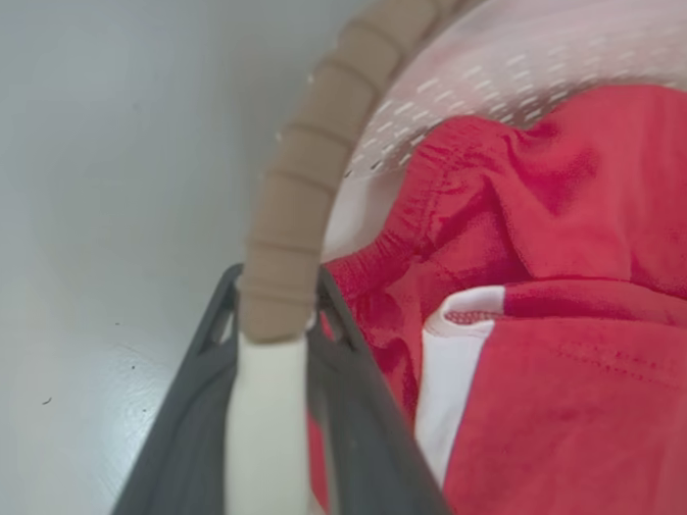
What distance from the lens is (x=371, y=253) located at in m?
0.153

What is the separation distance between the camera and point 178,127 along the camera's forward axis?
0.174 meters

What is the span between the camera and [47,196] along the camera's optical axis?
6.57 inches

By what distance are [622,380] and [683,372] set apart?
1.9cm

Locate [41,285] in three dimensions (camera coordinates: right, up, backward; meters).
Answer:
(-0.109, -0.011, -0.168)

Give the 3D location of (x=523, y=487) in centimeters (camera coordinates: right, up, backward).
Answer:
(4.8, -6.3, -14.8)

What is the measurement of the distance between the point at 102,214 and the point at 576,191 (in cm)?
15.6

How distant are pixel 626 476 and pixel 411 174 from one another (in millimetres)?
103

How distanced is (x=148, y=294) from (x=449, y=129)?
0.118 meters

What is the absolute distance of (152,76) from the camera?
0.566 feet

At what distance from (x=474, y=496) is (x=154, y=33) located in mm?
185

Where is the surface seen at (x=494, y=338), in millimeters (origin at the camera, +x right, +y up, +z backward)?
(39, -21, -139)

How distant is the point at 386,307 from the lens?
147 millimetres

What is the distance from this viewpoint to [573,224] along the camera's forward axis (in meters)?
0.147

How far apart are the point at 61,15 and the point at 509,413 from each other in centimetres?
20.1

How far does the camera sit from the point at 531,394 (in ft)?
0.472

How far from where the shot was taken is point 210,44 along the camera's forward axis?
17.4 cm

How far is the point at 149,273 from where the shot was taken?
17.6 centimetres
